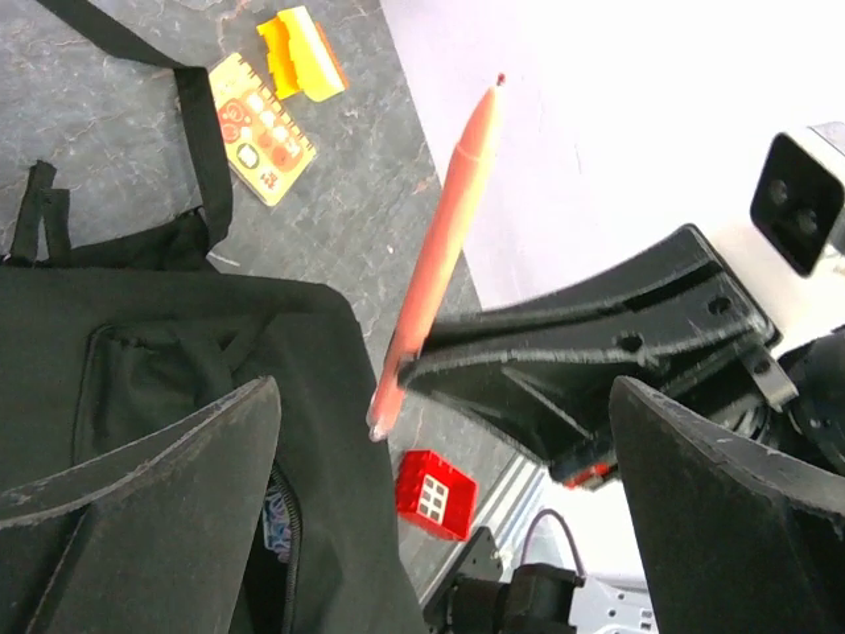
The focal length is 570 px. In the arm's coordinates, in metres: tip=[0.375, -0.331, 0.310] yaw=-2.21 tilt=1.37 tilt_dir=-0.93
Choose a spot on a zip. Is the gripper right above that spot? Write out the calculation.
Zip: at (296, 534)
Spot straight below the gripper: (4, 456)
Error right in the picture ≈ 0.079 m
Error up in the picture ≈ -0.040 m
Picture right, in the arm's axes = (cos(yaw), sin(yaw)) = (cos(-2.21), sin(-2.21)) = (-0.597, -0.803)
Picture up, in the arm's axes = (-sin(yaw), cos(yaw)) = (0.803, -0.597)
Move = error right × picture right + error up × picture up = 0.079 × (-0.597, -0.803) + (-0.040) × (0.803, -0.597) = (-0.079, -0.040) m
New position = tip + move = (0.375, -0.331) + (-0.079, -0.040) = (0.296, -0.371) m
Distance to move = √((-0.079)² + (-0.040)²) = 0.089 m
Lined up (within 0.02 m)? 0.089 ≥ 0.02, so no
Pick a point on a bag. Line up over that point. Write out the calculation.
Bag: at (122, 383)
Spot straight below the gripper: (4, 456)
Error right in the picture ≈ 0.001 m
Error up in the picture ≈ 0.026 m
Picture right, in the arm's axes = (cos(yaw), sin(yaw)) = (cos(-2.21), sin(-2.21)) = (-0.597, -0.803)
Picture up, in the arm's axes = (-sin(yaw), cos(yaw)) = (0.803, -0.597)
Move = error right × picture right + error up × picture up = 0.001 × (-0.597, -0.803) + 0.026 × (0.803, -0.597) = (0.020, -0.016) m
New position = tip + move = (0.375, -0.331) + (0.020, -0.016) = (0.395, -0.347) m
Distance to move = √(0.020² + (-0.016)²) = 0.026 m
Lined up to begin with (within 0.02 m)? 0.026 ≥ 0.02, so no
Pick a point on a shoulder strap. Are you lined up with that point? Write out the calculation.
Shoulder strap: at (114, 38)
Spot straight below the gripper: (4, 456)
Error right in the picture ≈ -0.001 m
Error up in the picture ≈ 0.283 m
Picture right, in the arm's axes = (cos(yaw), sin(yaw)) = (cos(-2.21), sin(-2.21)) = (-0.597, -0.803)
Picture up, in the arm's axes = (-sin(yaw), cos(yaw)) = (0.803, -0.597)
Move = error right × picture right + error up × picture up = -0.001 × (-0.597, -0.803) + 0.283 × (0.803, -0.597) = (0.228, -0.168) m
New position = tip + move = (0.375, -0.331) + (0.228, -0.168) = (0.603, -0.499) m
Distance to move = √(0.228² + (-0.168)²) = 0.283 m
Lined up (within 0.02 m)? 0.283 ≥ 0.02, so no
